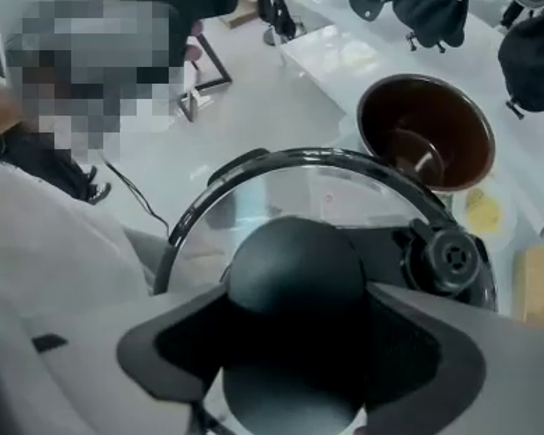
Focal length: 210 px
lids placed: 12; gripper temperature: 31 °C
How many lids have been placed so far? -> So far, 12 lids have been placed.
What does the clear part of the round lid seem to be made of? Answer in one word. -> Glass
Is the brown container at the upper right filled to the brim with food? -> No, it isn't.
Give the depth of the spot at (290, 272) relative to the camera. -> roughly 9.7 centimeters
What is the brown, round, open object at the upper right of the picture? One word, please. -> Pot
